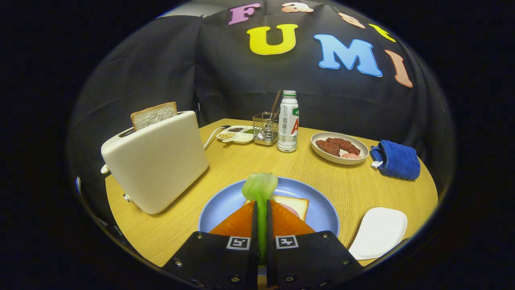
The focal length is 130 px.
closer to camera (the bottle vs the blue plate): blue plate
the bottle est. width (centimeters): 5.6
